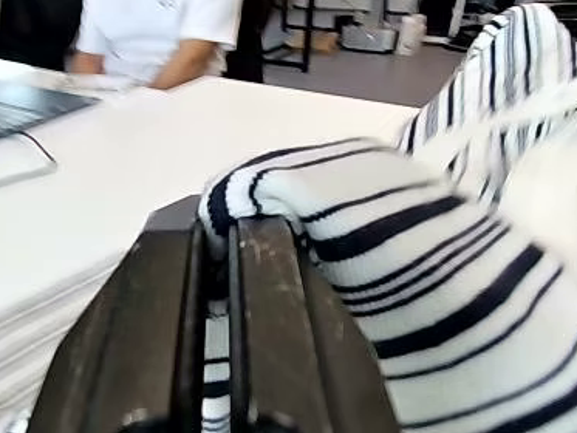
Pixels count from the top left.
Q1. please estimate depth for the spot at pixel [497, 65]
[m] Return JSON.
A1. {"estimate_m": 0.168}

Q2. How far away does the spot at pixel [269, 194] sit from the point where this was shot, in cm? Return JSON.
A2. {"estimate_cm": 8.6}

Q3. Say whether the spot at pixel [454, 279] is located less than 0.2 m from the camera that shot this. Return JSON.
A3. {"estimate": true}

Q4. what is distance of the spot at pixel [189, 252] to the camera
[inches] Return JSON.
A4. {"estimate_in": 2.9}

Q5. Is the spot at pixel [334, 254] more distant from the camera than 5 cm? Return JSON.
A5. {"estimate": true}

